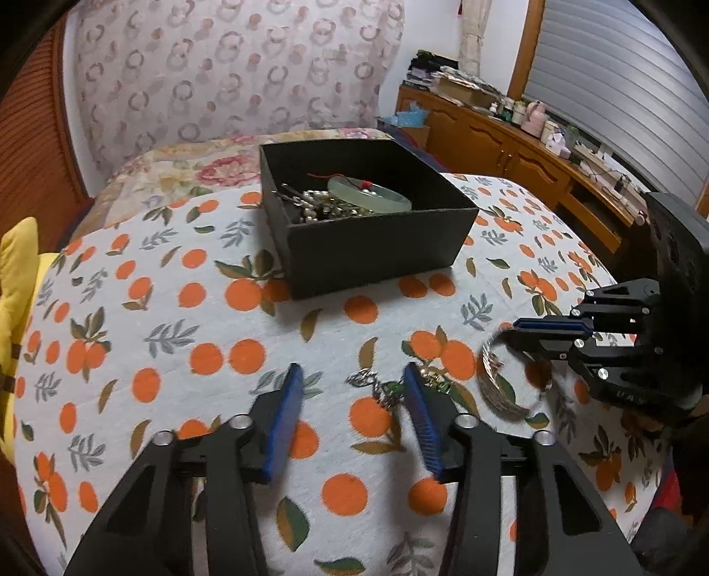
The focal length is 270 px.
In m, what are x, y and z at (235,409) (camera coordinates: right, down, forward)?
(-0.060, 0.054, 0.120)

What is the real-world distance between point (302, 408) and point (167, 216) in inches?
8.64

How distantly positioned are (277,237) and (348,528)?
0.567ft

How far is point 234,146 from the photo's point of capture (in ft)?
3.186

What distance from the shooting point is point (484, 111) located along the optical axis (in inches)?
48.62

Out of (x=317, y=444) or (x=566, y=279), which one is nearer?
(x=317, y=444)

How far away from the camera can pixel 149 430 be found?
10.1cm

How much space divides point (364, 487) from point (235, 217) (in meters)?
0.221

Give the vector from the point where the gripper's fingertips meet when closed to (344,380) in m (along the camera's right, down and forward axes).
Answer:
(-0.005, 0.007, 0.008)

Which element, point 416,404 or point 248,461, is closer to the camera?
point 248,461

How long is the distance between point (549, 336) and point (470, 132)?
167.4 cm

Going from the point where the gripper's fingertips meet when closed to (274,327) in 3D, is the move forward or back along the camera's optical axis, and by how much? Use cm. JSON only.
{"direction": "forward", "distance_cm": 2.2}

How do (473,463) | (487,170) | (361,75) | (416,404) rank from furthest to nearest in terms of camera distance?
(361,75)
(487,170)
(416,404)
(473,463)

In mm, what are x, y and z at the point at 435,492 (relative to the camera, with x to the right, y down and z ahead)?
(40, 94, 105)

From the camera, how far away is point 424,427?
0.268 ft

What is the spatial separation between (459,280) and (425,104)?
1.980 meters

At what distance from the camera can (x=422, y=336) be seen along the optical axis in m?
0.163

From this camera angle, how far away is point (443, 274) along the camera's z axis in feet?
0.658

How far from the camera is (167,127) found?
1.220 metres

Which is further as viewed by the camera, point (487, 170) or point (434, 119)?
point (434, 119)

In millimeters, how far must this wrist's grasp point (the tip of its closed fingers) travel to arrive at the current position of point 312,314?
48

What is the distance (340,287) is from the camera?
0.173 meters

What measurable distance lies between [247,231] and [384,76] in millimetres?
2176

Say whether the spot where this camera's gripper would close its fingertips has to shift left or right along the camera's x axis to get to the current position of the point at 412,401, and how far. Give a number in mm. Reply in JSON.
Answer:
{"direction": "right", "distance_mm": 23}

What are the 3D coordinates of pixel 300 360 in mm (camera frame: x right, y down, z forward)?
(-29, 32, 142)

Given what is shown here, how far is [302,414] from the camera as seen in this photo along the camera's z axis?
0.409ft

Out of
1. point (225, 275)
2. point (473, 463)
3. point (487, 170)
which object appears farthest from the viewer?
point (487, 170)
